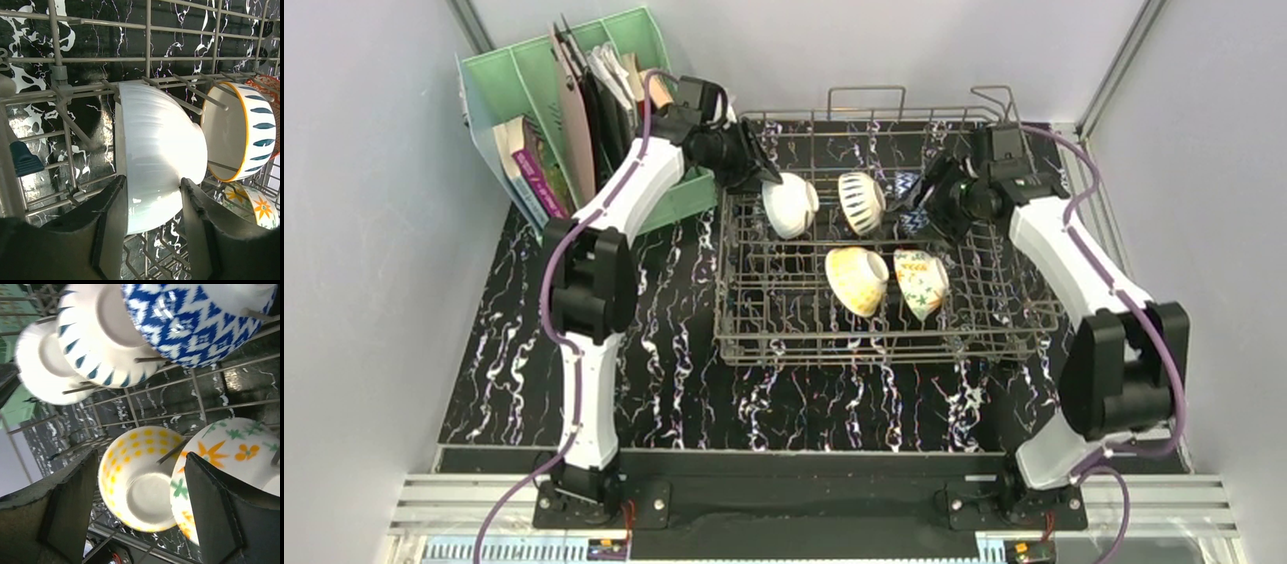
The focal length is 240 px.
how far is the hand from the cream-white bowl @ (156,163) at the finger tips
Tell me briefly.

1.3 centimeters, roughly.

